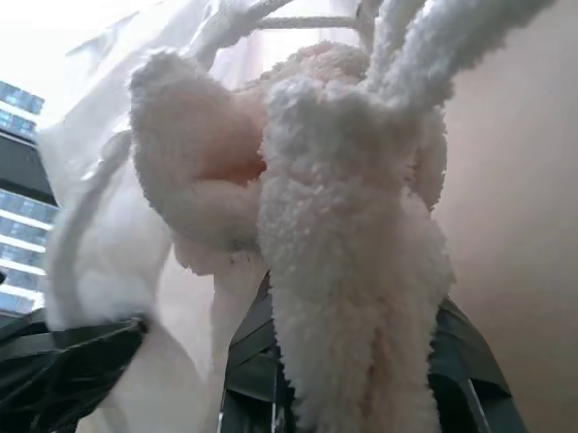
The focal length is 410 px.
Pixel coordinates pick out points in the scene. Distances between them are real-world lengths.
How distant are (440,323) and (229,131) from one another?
4.8 cm

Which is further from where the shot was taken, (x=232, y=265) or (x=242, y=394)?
(x=232, y=265)

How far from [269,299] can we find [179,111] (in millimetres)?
37

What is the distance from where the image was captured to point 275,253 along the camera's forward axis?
61mm

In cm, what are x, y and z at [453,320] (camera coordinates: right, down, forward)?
(2.5, 1.6, 6.4)

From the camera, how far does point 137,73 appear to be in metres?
0.074

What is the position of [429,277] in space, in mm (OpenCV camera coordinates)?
(21, 9, 62)

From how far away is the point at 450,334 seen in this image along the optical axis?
0.061 meters

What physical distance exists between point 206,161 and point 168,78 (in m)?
0.016

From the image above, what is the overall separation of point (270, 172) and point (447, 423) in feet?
0.140

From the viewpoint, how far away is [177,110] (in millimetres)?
73

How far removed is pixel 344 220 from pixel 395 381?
2.3cm

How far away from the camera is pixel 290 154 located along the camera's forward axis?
0.060 m

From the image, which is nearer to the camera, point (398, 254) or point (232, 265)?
point (398, 254)

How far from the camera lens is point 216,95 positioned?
76mm

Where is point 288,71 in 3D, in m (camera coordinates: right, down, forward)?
(0.000, -0.029, 0.083)

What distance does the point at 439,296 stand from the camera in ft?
0.208

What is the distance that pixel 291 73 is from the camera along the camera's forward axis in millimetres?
80

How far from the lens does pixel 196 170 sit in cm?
7.6
